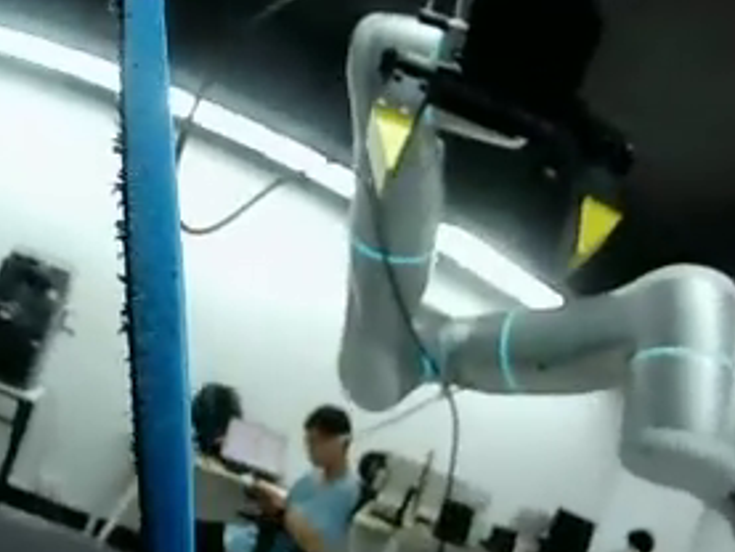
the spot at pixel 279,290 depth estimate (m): 3.36
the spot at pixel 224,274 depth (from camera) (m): 3.21
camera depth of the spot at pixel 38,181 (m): 2.79
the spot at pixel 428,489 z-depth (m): 3.61
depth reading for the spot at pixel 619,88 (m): 2.94
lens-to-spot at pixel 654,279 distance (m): 0.47
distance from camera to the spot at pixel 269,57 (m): 3.17
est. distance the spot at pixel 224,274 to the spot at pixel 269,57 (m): 1.35
